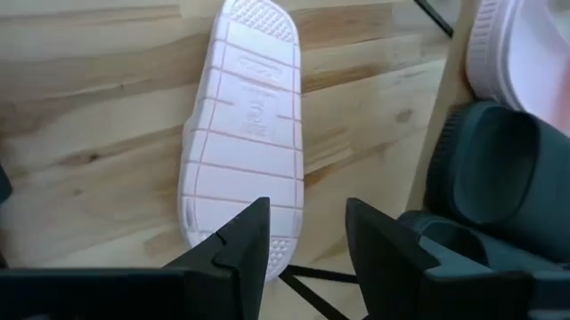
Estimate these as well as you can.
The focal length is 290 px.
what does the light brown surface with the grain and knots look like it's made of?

wood

Tell which is farther away: the spot at pixel (62, 221) or the spot at pixel (232, 253).

The spot at pixel (62, 221).

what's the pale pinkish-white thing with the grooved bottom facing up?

an upside-down shoe

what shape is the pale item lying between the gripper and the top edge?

it's a long oval with rounded ends.

How far does the spot at pixel (80, 196) lie from the point of view of this shot?

Approximately 23.0 cm.

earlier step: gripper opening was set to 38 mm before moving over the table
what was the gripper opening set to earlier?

it was set to 38 mm.

depth check: the ribbed pale sole at pixel (245, 124) beyond the spot at pixel (350, 91)?

Nope.

